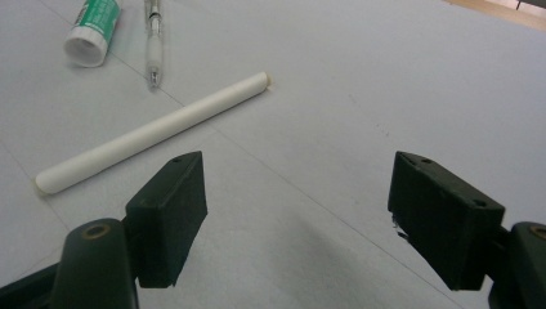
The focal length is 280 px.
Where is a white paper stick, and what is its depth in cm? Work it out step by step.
Position in the image: (151, 133)
Opposite edges: (37, 188), (266, 76)
Apparent span = √((266 - 37)² + (188 - 76)²) = 255 px
Actual span ≈ 14.5 cm
Depth = focal length × actual span / apparent span = 280 × 14.5 / 255 = 15.9 cm
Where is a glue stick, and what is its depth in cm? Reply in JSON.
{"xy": [93, 28], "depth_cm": 20.3}
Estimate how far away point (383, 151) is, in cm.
17.3
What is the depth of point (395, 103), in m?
0.201
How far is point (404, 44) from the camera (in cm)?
25.0
